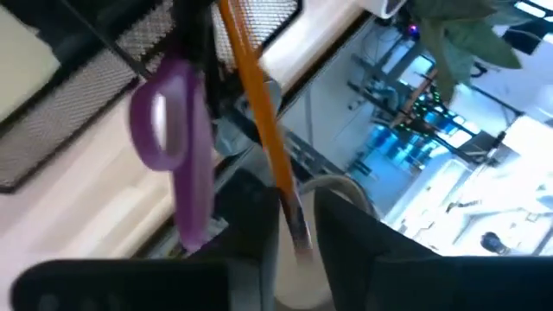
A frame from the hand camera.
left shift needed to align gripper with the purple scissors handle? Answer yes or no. Yes
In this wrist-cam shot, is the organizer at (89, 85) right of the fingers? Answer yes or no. No
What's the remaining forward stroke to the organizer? 0.119 metres
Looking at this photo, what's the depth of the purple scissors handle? 0.123 metres
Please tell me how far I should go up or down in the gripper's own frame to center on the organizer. Up: 0.031 metres
